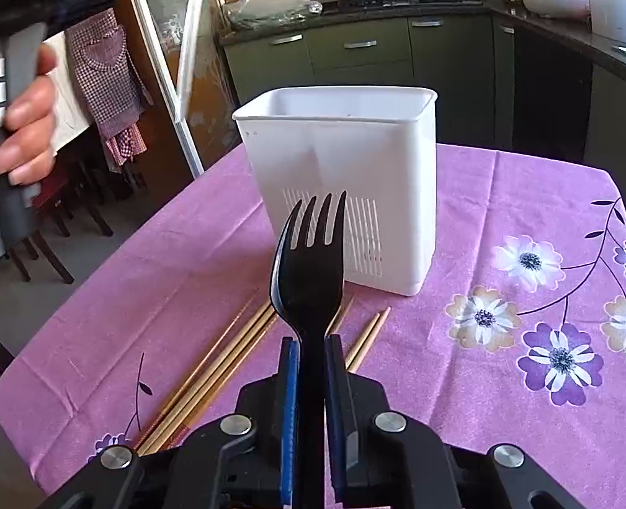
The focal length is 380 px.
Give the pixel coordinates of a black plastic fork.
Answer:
(311, 272)

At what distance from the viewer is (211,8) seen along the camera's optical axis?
1.562 m

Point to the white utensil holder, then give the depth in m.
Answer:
(345,160), 0.246 m

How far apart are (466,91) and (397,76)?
34.7 centimetres

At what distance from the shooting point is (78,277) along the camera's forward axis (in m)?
1.728

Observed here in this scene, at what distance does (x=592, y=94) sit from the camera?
0.734 meters

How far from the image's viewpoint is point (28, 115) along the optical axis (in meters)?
0.135

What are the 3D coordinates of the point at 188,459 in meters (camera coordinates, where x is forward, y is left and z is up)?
(0.067, 0.025, -0.042)

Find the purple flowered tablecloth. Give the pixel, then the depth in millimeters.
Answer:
[494, 377], 240 millimeters

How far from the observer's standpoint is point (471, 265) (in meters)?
0.324

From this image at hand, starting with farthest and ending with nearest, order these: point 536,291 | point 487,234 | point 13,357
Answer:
point 13,357 → point 487,234 → point 536,291

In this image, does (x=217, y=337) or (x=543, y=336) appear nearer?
(x=543, y=336)

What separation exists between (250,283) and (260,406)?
0.921 feet

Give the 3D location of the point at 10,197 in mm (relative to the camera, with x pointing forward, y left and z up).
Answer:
(140, 145, 28)

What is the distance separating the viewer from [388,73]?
1.633 metres

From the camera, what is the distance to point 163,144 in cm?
139.6

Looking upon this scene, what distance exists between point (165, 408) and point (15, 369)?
0.233 metres

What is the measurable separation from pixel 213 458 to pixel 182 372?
0.251 metres

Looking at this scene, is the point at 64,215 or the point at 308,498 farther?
the point at 64,215

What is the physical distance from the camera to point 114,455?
0.065 meters
